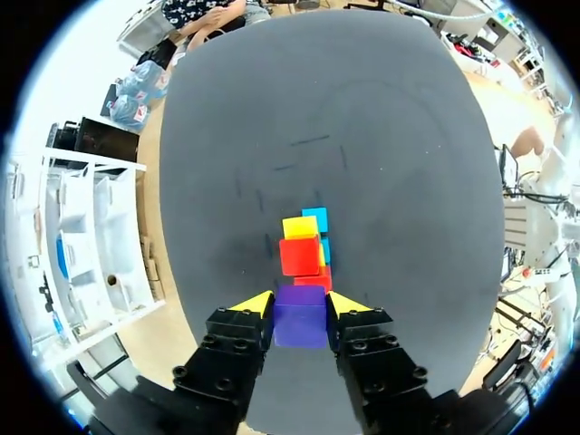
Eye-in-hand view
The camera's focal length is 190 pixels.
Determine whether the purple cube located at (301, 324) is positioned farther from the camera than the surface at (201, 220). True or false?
false

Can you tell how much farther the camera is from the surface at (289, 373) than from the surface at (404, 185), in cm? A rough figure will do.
Close to 4 centimeters.

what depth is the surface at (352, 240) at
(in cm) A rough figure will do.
Close to 26 centimeters.

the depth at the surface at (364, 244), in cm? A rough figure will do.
About 26 centimeters from the camera.

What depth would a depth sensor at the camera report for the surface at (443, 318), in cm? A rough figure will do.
24 centimeters.

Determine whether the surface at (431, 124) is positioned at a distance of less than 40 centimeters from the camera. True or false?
true

